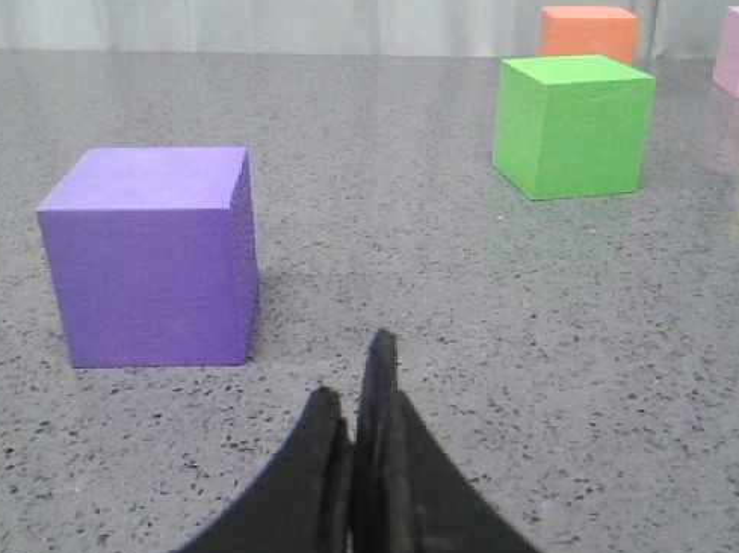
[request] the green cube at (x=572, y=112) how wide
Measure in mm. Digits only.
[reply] 82
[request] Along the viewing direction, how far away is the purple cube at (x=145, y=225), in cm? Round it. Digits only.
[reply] 23
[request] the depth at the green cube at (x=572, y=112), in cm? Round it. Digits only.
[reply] 37
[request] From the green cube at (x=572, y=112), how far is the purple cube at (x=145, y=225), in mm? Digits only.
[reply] 233
